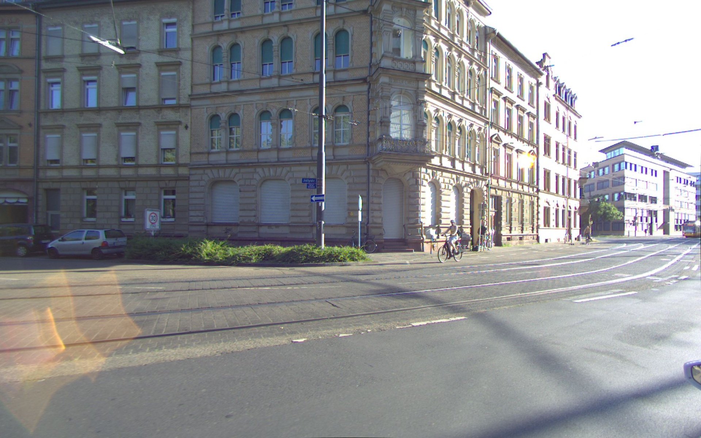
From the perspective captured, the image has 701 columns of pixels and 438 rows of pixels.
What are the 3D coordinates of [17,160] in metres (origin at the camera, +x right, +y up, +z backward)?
(-22.45, 3.96, -24.04)

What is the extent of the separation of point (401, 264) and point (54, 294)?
11.0m

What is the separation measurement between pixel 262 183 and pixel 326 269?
35.5 feet

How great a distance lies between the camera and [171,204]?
86.4 feet

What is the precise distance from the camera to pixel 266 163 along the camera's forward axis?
69.5 feet

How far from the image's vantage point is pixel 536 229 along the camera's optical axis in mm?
34987

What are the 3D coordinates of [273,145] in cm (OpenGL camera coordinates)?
(-471, 435, -2130)

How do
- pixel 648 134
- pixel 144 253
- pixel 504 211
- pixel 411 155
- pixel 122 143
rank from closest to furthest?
pixel 144 253, pixel 411 155, pixel 648 134, pixel 122 143, pixel 504 211

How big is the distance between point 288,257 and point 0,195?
23782 mm

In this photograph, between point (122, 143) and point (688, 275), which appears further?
point (122, 143)

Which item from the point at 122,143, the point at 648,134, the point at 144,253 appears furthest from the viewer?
the point at 122,143

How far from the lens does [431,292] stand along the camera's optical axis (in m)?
8.20

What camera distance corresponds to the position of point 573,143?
147ft

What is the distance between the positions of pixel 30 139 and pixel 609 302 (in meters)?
32.3

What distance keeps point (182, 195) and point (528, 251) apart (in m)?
22.6

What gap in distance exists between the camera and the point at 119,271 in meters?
11.9

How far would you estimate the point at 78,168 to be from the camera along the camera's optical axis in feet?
77.5

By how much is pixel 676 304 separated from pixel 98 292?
12.4m

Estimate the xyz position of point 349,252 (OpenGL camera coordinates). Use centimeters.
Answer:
(-15, -125, -1544)

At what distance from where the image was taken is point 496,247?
26458mm

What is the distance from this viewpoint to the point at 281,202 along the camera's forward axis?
841 inches

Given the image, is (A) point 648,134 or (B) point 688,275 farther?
(A) point 648,134
